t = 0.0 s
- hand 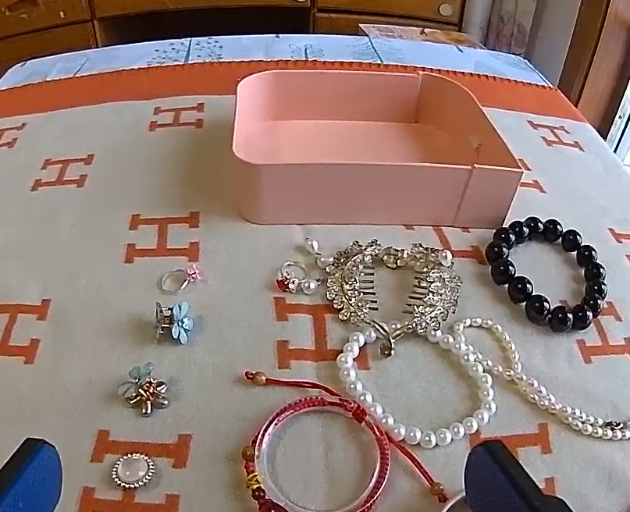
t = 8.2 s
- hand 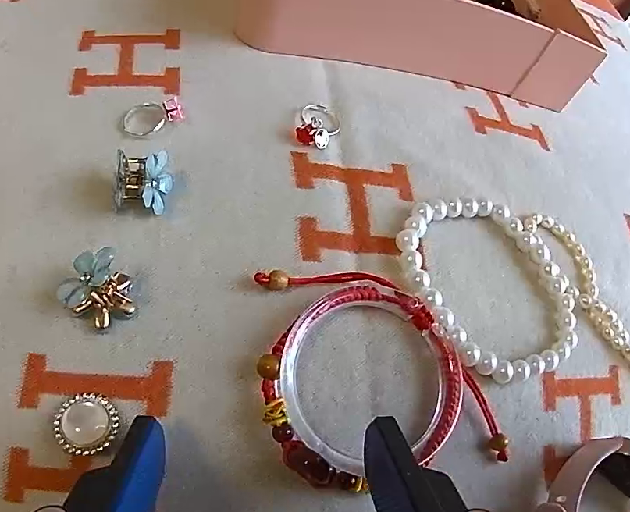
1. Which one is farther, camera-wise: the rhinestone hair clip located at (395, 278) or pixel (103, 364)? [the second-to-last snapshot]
The rhinestone hair clip located at (395, 278).
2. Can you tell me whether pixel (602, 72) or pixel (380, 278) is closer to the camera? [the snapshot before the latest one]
Pixel (380, 278).
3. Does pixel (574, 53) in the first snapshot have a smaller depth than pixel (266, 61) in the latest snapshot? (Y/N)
N.
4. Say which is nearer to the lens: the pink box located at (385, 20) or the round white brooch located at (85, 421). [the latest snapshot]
The round white brooch.
